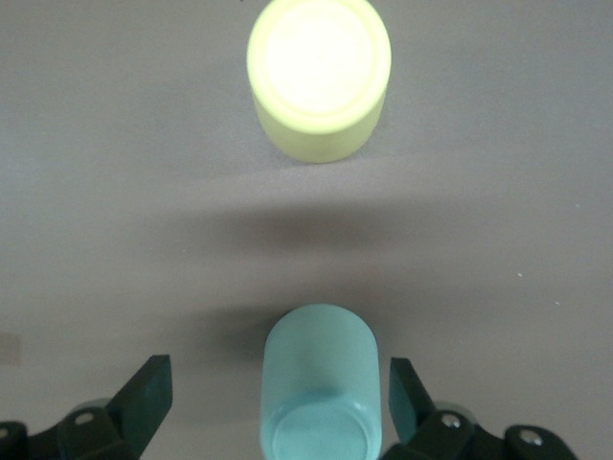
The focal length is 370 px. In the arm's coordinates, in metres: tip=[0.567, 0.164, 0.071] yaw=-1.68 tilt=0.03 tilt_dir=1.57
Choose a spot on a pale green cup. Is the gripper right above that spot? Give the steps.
Pale green cup: at (318, 384)
Going straight down, the gripper lands at: (294, 313)
Offset right in the image ≈ 0.015 m
Offset up in the image ≈ -0.008 m
Image right, in the arm's axes = (cos(yaw), sin(yaw)) = (cos(-1.68), sin(-1.68)) = (-0.109, -0.994)
Image up, in the arm's axes = (-sin(yaw), cos(yaw)) = (0.994, -0.109)
Move = offset right × image right + offset up × image up = 0.015 × (-0.109, -0.994) + (-0.008) × (0.994, -0.109) = (-0.010, -0.014) m
New position = tip + move = (0.567, 0.164) + (-0.010, -0.014) = (0.557, 0.150) m
Length of the move = √((-0.010)² + (-0.014)²) = 0.017 m
Lined up (within 0.02 m)? 0.017 < 0.02, so yes
